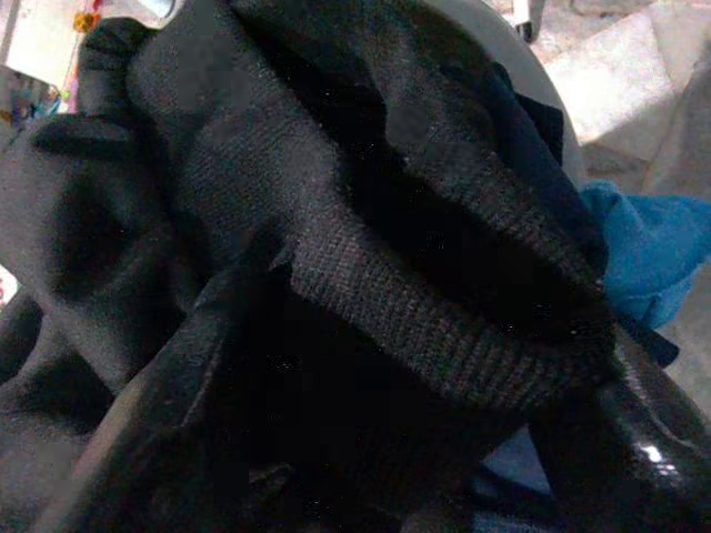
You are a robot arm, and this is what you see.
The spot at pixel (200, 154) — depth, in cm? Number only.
10.8
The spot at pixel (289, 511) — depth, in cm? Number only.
9.3
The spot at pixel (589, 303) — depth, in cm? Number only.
6.3
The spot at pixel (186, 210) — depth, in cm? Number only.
10.8
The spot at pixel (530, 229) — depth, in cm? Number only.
6.1
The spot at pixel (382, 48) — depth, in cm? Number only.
8.6
